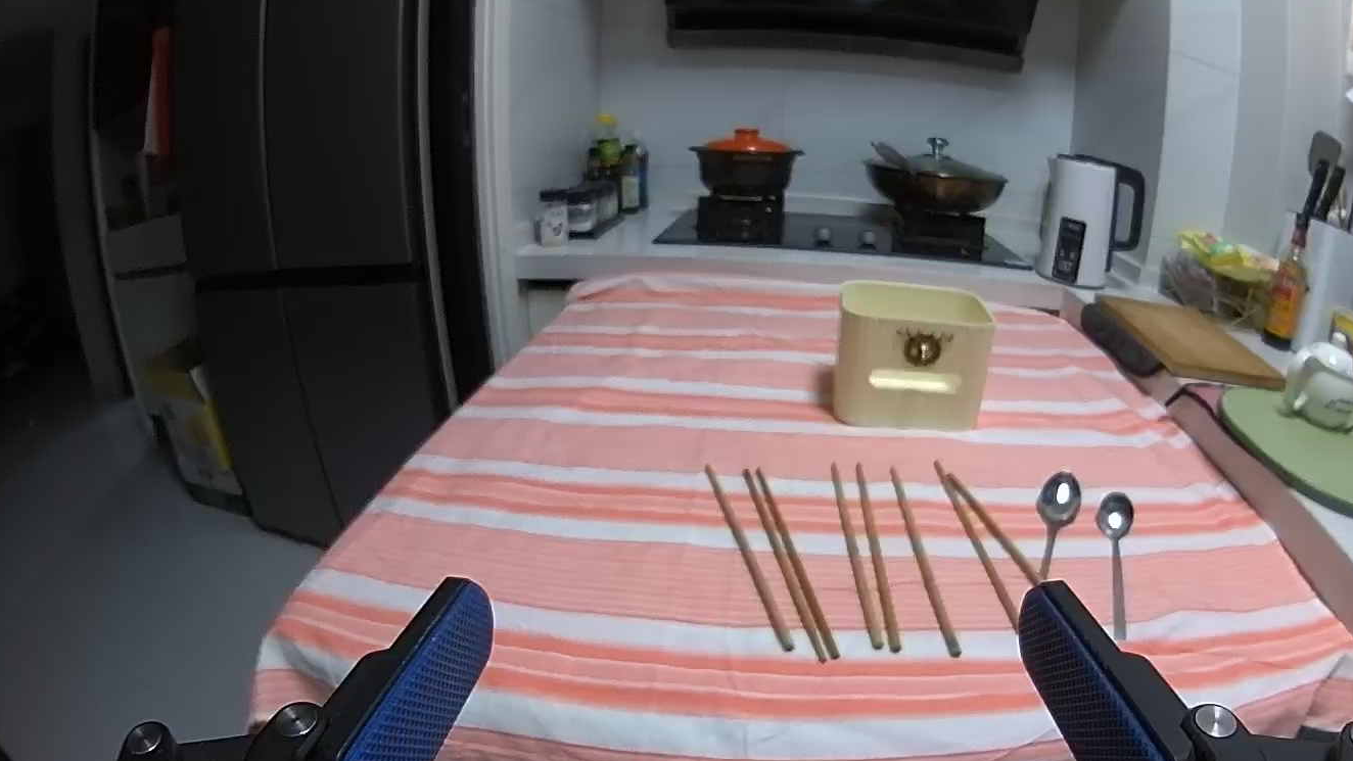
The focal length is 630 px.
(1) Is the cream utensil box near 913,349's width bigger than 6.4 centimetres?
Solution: yes
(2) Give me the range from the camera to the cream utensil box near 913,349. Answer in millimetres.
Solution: Close to 620 millimetres.
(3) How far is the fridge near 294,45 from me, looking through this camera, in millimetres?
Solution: Roughly 883 millimetres.
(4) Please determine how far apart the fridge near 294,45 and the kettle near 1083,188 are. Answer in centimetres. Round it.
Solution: It comes to 158 centimetres.
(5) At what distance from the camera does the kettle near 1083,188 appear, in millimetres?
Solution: 979 millimetres, roughly.
